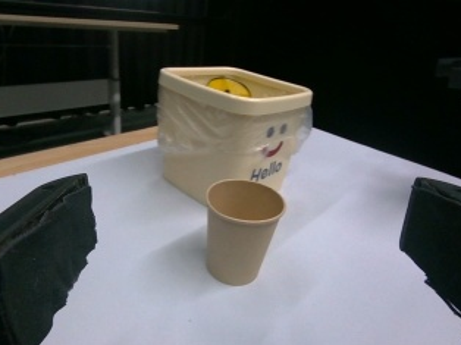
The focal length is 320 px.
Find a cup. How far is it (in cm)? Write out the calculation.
Pixel: (245, 206)
Opposite edges: (213, 276), (253, 182)
Size in the image = sqrt((253 - 213)**2 + (276 - 182)**2) = 102 px
Physical size ~ 10.0 cm
Distance = focal length * physical size / size in the image = 320 * 10.0 / 102 = 31.4 cm
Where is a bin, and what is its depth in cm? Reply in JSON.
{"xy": [235, 113], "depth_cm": 33.6}
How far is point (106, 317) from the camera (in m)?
0.256
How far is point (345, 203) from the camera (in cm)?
46.8
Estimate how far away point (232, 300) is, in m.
0.288
